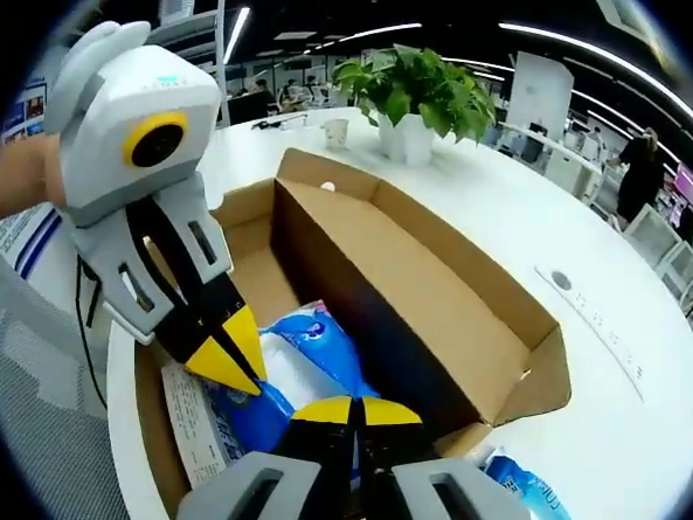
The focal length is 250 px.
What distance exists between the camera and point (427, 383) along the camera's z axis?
0.11 m

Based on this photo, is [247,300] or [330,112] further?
[330,112]

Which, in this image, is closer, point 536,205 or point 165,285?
point 165,285

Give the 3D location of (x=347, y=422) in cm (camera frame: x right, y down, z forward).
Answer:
(0.0, 5.8, 7.5)

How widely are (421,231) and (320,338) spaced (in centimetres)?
19.5

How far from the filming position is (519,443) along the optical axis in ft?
0.41

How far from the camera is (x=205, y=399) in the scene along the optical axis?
0.363 ft

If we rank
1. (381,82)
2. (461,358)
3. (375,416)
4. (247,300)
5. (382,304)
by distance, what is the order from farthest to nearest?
(381,82) → (247,300) → (382,304) → (461,358) → (375,416)

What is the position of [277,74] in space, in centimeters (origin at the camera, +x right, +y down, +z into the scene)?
(-168.1, -452.4, 456.1)

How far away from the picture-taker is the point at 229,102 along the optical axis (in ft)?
6.44

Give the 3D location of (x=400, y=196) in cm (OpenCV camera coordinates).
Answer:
(7.1, -8.5, 31.8)

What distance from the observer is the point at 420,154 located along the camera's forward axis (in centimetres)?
55.4

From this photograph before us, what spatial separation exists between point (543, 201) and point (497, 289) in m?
0.48

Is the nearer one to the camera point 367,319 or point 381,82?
point 367,319

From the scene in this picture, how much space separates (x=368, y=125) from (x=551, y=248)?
86.0 cm

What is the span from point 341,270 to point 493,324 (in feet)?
0.46

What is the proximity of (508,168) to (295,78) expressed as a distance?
19.925 ft

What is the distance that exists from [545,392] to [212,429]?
6.84 inches

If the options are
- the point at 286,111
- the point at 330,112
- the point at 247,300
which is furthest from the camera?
the point at 286,111

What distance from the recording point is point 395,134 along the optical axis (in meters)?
0.52

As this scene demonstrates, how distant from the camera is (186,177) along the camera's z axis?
10.7 centimetres

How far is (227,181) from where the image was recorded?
50.5 cm

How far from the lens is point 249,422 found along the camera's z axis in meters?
0.12
